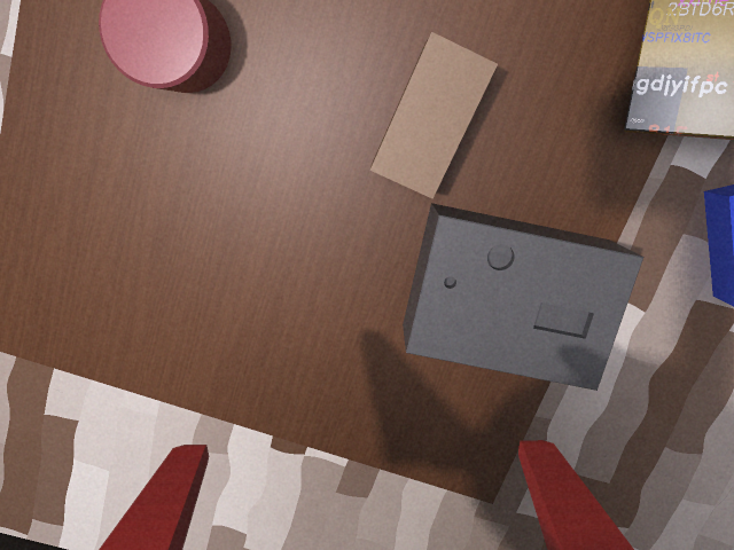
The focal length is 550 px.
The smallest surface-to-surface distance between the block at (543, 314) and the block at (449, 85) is 0.2 inches.
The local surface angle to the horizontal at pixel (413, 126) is 0°.
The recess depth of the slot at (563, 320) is 0.2 inches.
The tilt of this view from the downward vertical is 15°.
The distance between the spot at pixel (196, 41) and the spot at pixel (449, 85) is 3.7 inches.
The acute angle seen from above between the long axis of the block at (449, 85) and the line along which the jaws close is 65°.
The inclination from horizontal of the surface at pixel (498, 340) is 0°.
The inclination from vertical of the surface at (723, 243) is 0°.
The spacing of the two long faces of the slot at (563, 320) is 0.4 inches.
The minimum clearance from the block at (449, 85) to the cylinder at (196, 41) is 2.8 inches.
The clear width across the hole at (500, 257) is 0.4 inches.
